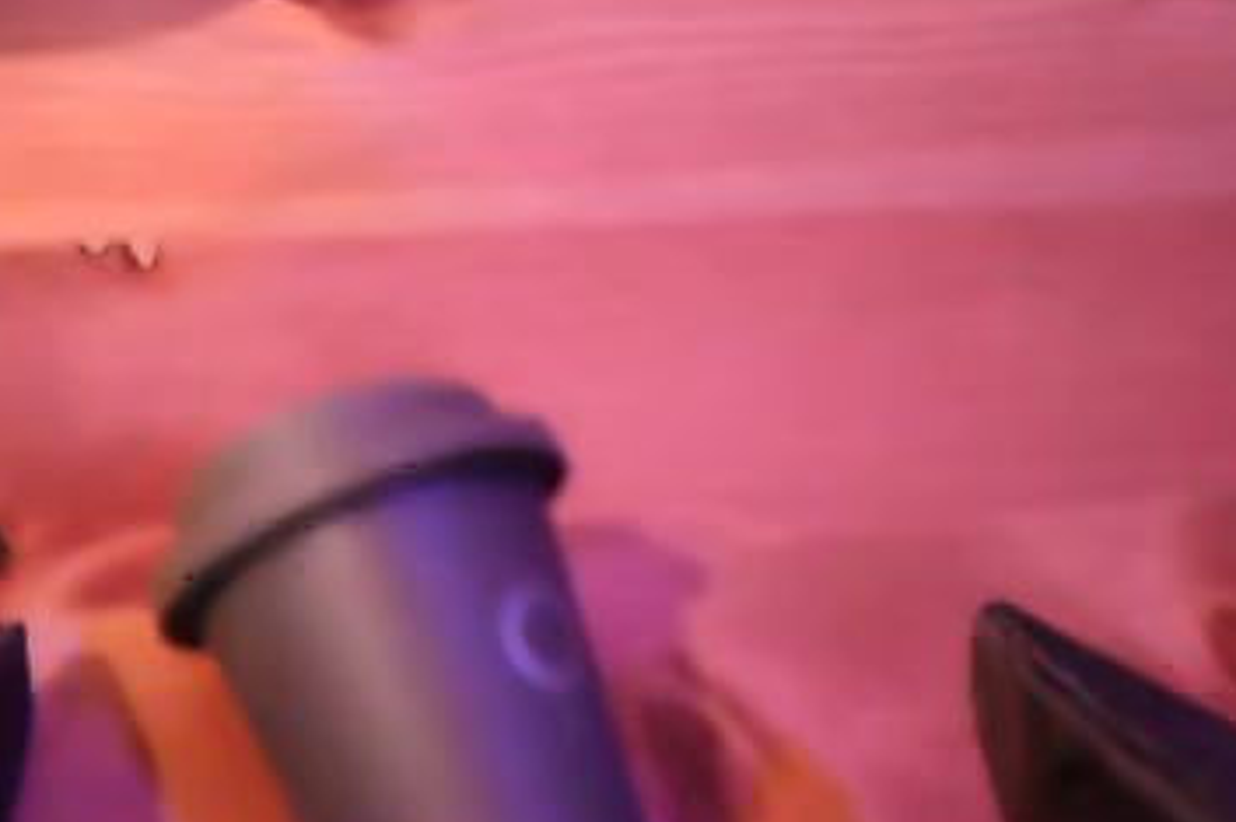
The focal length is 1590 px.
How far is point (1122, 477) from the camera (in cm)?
17.6
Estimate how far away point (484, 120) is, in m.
0.197
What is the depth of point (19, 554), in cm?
14.4
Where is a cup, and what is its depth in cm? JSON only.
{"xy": [365, 564], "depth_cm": 11.4}
